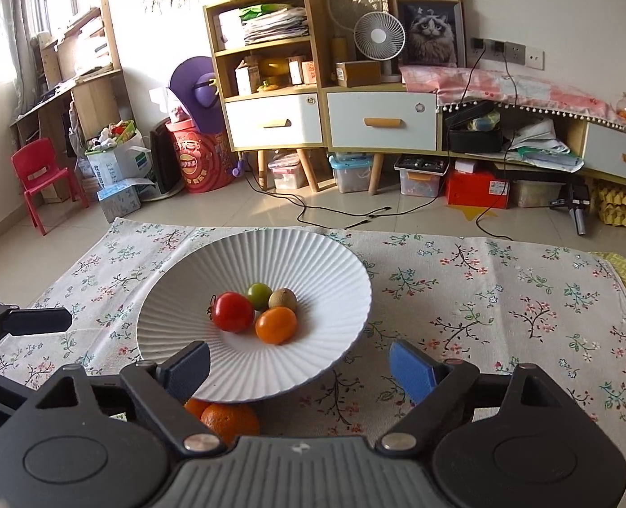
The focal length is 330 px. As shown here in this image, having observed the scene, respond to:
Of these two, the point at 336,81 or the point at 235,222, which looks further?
the point at 235,222

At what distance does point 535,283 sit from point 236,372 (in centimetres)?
30.9

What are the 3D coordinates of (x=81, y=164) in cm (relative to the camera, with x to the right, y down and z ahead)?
(-127.9, -51.7, 149.4)

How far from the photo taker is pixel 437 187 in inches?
44.11

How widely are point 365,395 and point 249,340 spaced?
11.4cm

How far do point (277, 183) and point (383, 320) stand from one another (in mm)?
1102

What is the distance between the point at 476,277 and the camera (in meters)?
0.319

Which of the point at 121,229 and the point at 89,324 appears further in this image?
the point at 121,229

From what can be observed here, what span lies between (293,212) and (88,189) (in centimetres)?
130.7

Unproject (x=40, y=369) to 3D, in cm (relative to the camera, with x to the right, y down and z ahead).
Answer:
(-31.2, 13.0, 27.2)

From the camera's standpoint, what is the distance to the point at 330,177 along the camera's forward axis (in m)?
1.330

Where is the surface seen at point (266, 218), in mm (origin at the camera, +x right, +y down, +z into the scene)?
(-165, -126, 1168)

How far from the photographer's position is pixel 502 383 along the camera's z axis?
80 mm

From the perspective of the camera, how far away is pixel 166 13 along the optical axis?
116.4 centimetres

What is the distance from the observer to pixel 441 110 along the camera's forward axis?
92.7 cm

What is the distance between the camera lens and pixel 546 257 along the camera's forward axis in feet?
1.067

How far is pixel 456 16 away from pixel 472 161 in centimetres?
56.2

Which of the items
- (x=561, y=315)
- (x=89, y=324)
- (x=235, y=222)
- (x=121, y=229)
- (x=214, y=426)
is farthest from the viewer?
(x=235, y=222)

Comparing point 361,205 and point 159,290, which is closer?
point 159,290

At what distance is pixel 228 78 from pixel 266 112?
0.709 feet

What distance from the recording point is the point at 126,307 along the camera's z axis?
347 mm

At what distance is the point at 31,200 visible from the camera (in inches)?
52.40

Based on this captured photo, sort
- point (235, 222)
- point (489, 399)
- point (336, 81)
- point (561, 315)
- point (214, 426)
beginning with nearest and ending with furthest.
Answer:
1. point (489, 399)
2. point (214, 426)
3. point (561, 315)
4. point (336, 81)
5. point (235, 222)
